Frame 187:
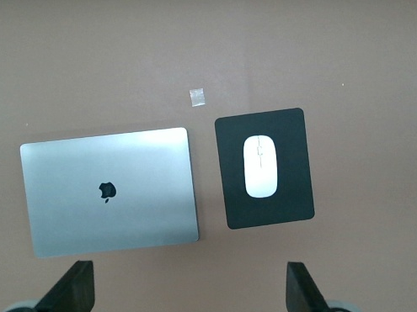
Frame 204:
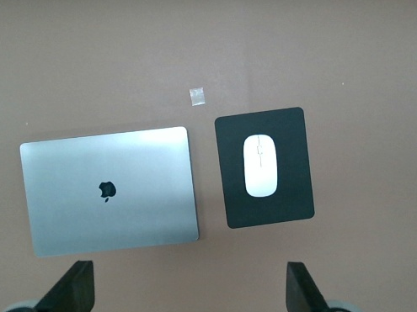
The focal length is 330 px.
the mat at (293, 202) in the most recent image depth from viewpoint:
0.606m.
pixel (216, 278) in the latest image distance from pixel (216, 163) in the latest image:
0.218m.
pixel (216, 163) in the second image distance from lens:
0.601m.
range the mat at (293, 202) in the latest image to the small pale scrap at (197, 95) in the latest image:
0.265m.
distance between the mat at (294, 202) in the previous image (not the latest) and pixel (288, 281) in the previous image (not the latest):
0.475m.
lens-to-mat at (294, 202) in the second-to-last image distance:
0.606m.
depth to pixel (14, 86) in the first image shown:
0.591m.
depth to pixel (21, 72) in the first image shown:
0.589m.
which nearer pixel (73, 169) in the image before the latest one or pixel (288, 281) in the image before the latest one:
Pixel (288, 281) in the image before the latest one.
